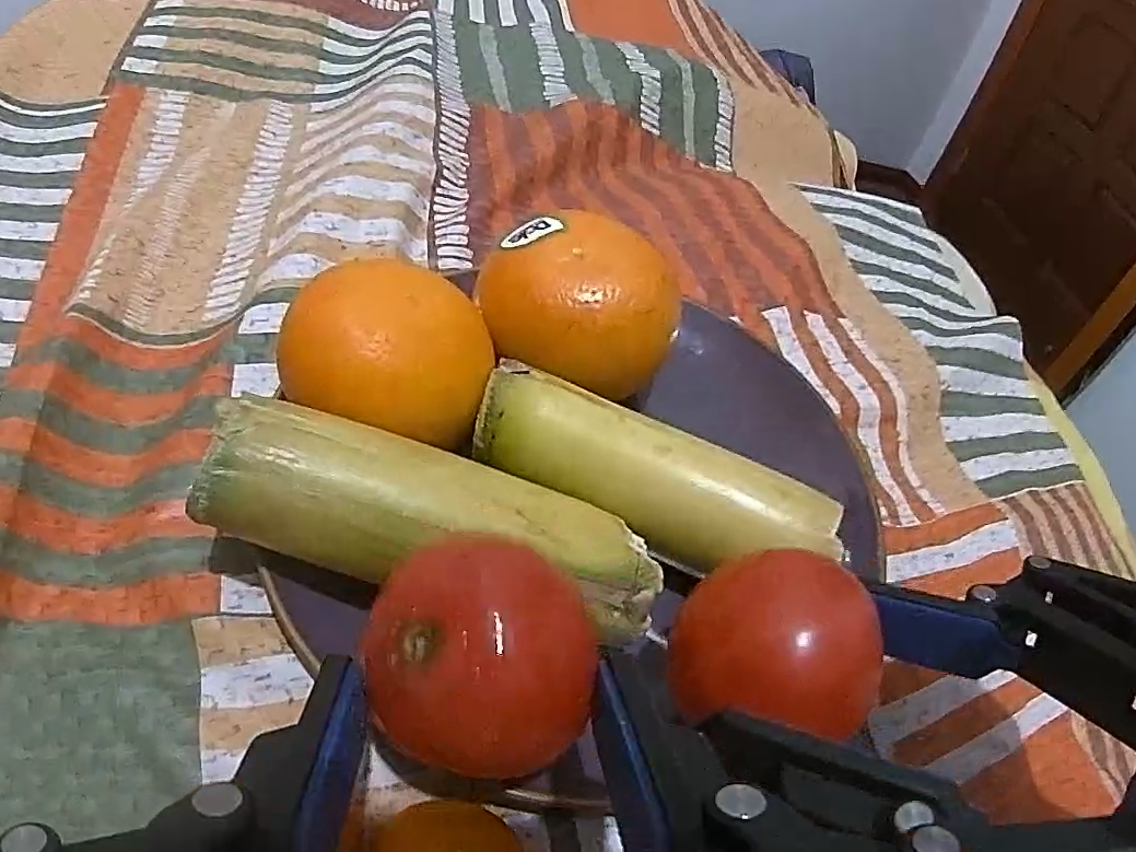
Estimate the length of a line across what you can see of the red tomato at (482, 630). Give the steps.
Actual size ≈ 4.6 cm
Edge pixels: (459, 774), (497, 538)
Size in pixels = √((497 - 459)² + (774 - 538)²) = 239 px
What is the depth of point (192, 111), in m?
0.300
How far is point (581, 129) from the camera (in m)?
0.320
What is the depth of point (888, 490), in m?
0.227
